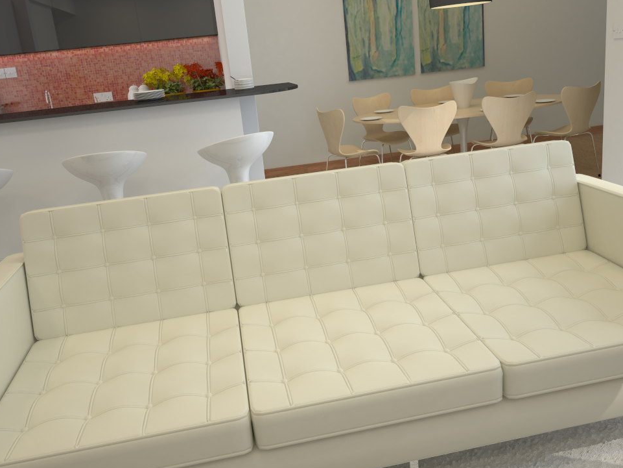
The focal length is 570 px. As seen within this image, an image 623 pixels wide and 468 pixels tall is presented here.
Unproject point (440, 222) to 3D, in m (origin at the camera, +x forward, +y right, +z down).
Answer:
(2.47, 0.56, -0.05)

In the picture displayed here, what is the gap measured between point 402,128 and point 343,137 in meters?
0.75

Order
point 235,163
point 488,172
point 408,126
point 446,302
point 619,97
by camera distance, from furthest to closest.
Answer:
point 408,126 > point 619,97 > point 235,163 > point 488,172 > point 446,302

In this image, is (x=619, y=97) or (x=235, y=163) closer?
(x=235, y=163)

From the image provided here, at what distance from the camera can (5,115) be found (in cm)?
369

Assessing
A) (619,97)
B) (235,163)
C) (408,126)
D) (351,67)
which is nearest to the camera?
(235,163)

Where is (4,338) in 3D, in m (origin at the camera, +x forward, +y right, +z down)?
(1.98, -1.05, 0.35)

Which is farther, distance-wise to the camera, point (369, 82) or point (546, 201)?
point (369, 82)

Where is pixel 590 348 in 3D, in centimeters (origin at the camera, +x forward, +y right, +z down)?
(182, 88, 36)

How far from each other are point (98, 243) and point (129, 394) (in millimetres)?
693

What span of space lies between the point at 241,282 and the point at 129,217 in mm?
514

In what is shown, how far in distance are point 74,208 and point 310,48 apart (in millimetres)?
4893

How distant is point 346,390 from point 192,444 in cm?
46

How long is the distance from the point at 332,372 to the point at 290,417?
9.2 inches

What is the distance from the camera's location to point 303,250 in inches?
93.9

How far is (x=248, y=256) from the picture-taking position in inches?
92.6

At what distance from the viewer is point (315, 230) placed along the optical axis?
2395mm

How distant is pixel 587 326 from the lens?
1953 millimetres

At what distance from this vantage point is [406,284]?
2.40m

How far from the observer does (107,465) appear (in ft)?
5.35

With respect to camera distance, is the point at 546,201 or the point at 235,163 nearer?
the point at 546,201

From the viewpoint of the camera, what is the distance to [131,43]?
20.5ft

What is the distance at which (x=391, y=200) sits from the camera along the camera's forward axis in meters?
2.44
